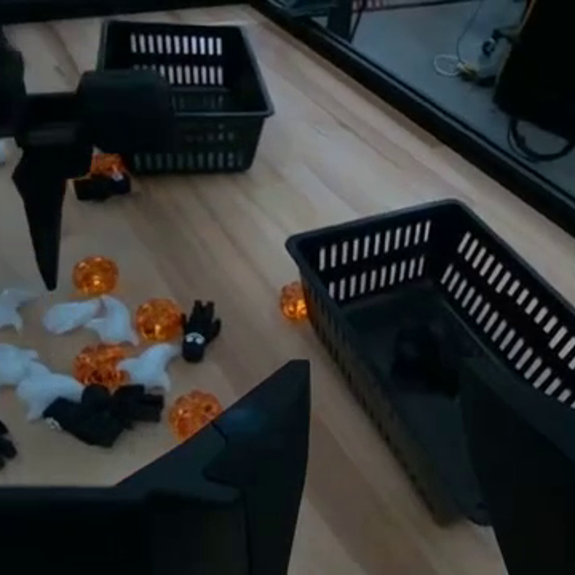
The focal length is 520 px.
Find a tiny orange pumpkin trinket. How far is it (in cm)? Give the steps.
Position in the image: (197, 409)
Edges: (169, 427), (214, 396)
Span in pixels = √((214 - 169)² + (427 - 396)²) = 55 px
Real span ≈ 2.4 cm
Depth = focal length · real span / span in pixels = 520 · 2.4 / 55 = 22.7 cm
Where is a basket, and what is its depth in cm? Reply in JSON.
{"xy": [414, 264], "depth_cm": 31.3}
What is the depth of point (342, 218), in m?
0.36
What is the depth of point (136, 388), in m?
0.24
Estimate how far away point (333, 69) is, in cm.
53.3
